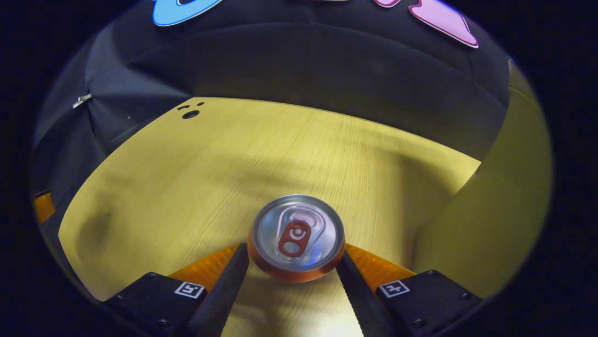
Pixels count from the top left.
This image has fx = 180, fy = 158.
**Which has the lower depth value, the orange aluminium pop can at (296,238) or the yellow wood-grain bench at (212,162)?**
the orange aluminium pop can

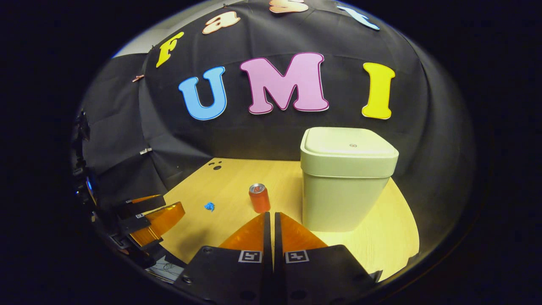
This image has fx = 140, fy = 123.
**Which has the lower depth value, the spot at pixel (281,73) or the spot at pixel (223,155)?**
the spot at pixel (281,73)

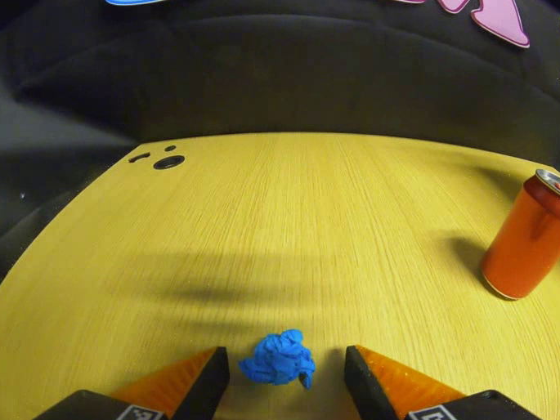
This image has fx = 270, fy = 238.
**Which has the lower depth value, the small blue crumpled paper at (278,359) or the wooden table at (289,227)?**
the small blue crumpled paper

